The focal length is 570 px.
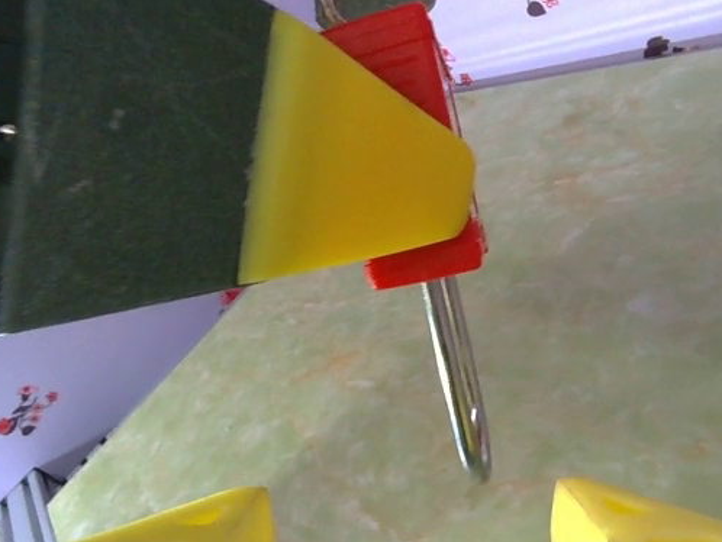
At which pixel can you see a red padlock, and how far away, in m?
(400, 60), 0.095 m

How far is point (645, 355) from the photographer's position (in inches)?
12.53

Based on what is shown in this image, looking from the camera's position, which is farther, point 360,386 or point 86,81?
point 360,386

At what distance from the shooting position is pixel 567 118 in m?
0.566

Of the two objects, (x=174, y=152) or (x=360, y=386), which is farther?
(x=360, y=386)

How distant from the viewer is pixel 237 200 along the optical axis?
0.246 feet

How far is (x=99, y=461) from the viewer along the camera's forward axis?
61.1 cm

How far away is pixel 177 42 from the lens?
0.071m

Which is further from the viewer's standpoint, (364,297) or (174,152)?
(364,297)

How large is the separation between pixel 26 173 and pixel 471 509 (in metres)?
0.303

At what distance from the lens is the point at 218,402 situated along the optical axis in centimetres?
55.8

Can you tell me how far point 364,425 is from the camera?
415 millimetres

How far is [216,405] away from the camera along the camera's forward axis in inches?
21.87

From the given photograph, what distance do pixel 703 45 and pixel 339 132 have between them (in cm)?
60.6

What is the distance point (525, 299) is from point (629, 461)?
155 millimetres

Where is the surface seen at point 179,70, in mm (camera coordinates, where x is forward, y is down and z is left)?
(72, -25, 22)

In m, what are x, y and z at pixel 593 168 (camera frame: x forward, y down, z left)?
(0.478, -0.089, -0.202)

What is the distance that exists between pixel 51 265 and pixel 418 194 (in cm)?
5.1
